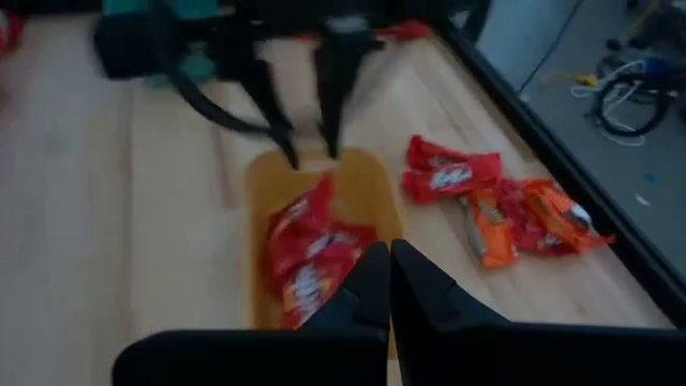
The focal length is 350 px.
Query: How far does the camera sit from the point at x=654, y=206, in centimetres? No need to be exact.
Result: 145 centimetres
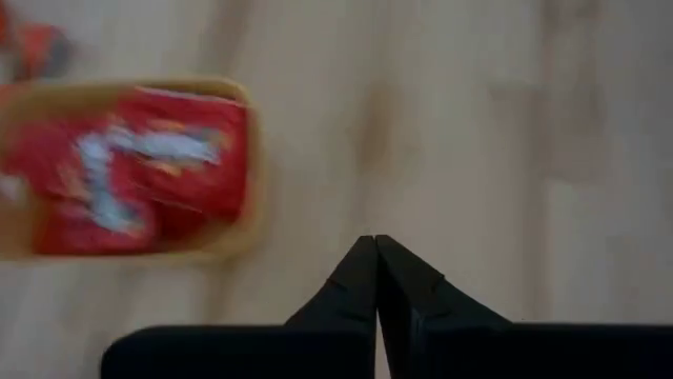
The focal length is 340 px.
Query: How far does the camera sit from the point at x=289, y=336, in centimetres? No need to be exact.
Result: 4 centimetres
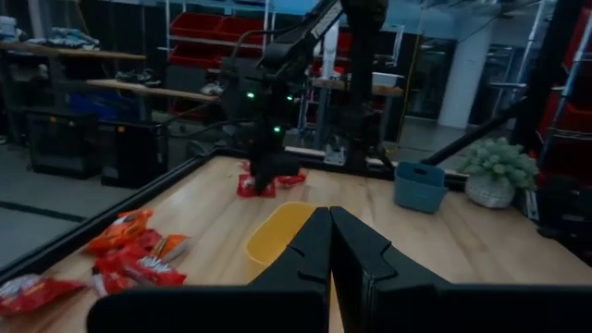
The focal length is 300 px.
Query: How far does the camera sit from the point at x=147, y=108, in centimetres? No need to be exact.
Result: 302 centimetres
